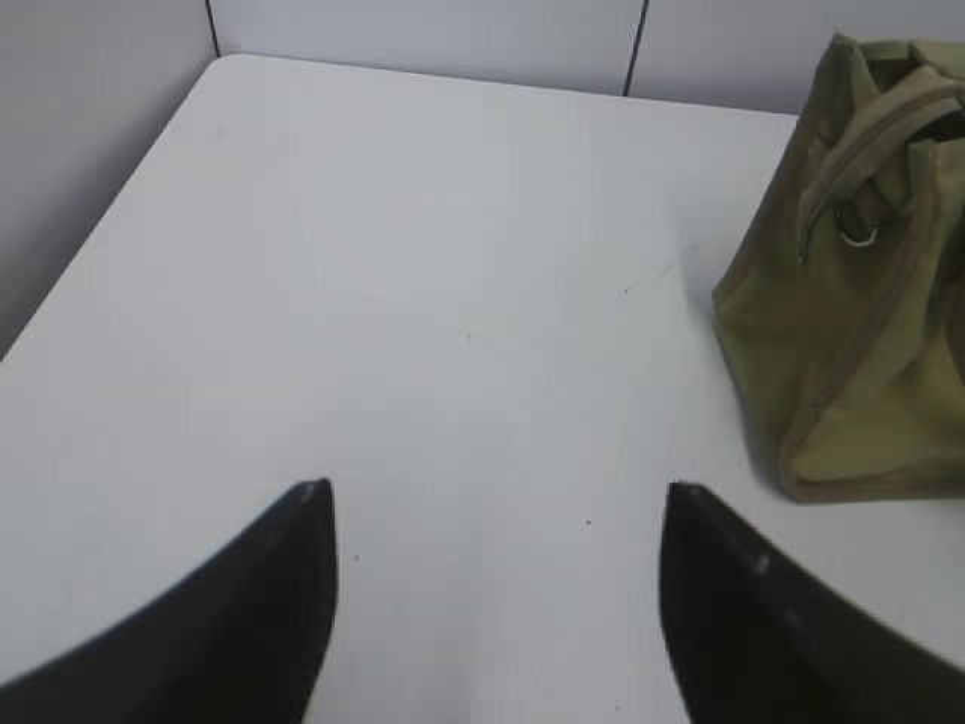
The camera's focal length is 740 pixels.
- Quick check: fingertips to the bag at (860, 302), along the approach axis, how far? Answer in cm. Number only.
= 26.4
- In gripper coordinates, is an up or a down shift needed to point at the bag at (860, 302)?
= down
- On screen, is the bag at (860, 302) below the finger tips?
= no
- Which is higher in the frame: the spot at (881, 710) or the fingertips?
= the fingertips
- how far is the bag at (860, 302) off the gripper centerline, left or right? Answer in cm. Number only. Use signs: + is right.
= +18.7
